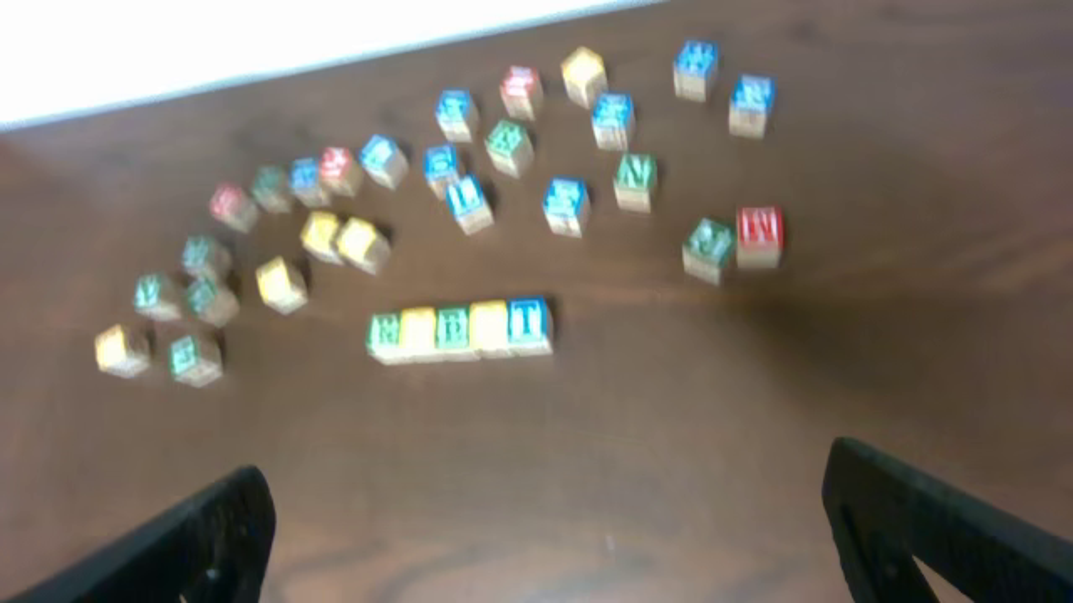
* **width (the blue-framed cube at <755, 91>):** 0.03 metres
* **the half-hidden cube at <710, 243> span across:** 0.03 metres
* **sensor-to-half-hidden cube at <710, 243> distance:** 0.41 metres
